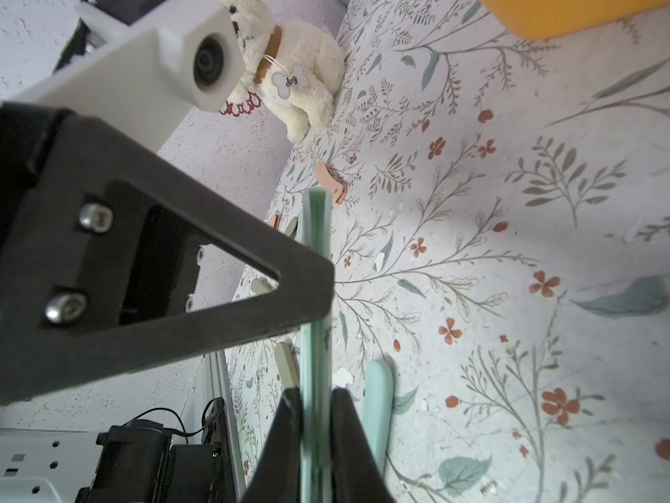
<question>Report the depth value at the toy dog at <299, 83>. (Unit: cm) Number only.</question>
<answer>41.2</answer>
<question>How far from the toy dog at <299, 83> is the surface at <16, 165>? (Unit: cm) Number only.</question>
<answer>41.3</answer>
<question>Can you tell how far the surface at <604, 485> is from the camera? (Unit: cm) Number only.</question>
<answer>11.3</answer>
<question>How far are the surface at <315, 337> and the surface at <284, 296> from each other? (Unit: cm) Number only.</question>
<answer>1.5</answer>
<question>Are the camera and the surface at <284, 296> separated by more than 20 centimetres?</question>
<answer>Nope</answer>
<question>If you measured straight from the surface at <179, 482> to the surface at <519, 228> with a ruler, what would you get? (Unit: cm) Number only.</question>
<answer>42.3</answer>
